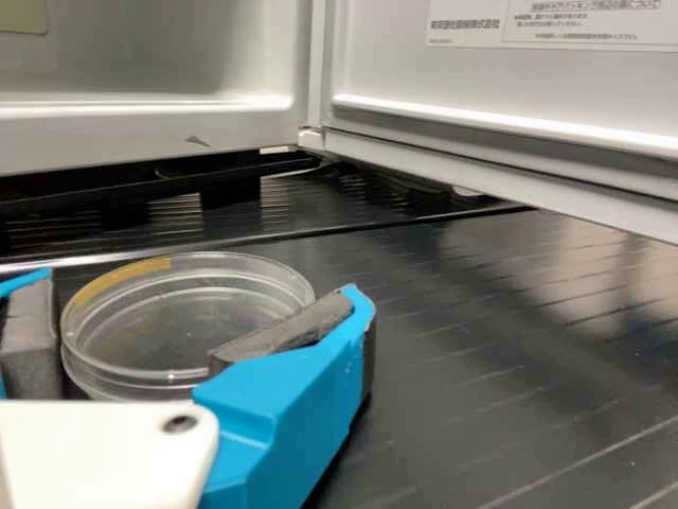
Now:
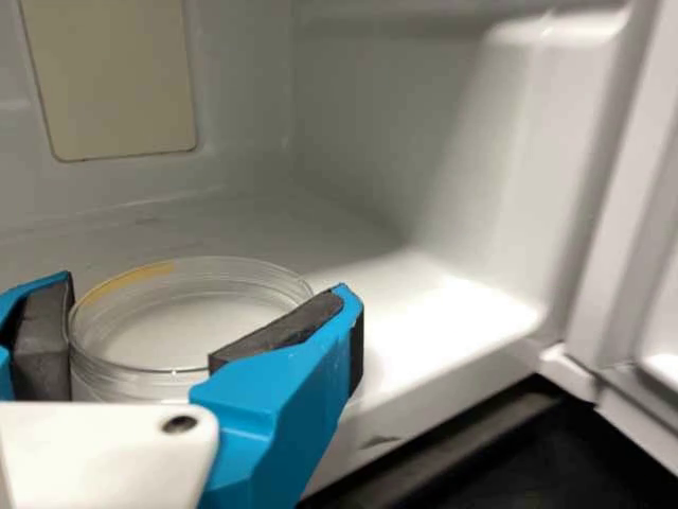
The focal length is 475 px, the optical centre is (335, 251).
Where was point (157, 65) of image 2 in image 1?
out of view
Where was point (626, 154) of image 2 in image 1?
out of view
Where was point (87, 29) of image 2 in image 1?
out of view
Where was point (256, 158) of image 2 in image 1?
[98, 45]
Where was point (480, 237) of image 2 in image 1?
[256, 61]
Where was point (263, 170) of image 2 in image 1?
[104, 55]
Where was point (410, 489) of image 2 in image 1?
[215, 176]
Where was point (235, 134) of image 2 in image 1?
[79, 22]
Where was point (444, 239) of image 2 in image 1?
[238, 73]
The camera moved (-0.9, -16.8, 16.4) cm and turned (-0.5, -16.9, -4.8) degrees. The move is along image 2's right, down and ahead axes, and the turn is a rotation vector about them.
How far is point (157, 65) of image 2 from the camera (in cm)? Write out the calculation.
In image 1: out of view, so can't triangulate
Depth ≈ 35.3 cm
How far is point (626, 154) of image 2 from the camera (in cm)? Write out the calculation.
In image 1: out of view, so can't triangulate
Depth ≈ 19.5 cm
